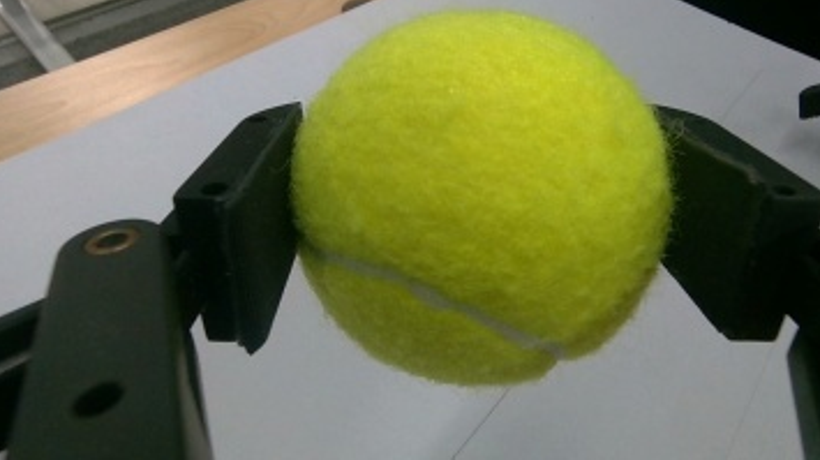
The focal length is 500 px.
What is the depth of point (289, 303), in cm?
25.4
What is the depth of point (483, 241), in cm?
7.6
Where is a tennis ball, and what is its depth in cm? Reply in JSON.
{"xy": [481, 176], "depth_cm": 7.6}
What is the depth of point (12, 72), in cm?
136.8
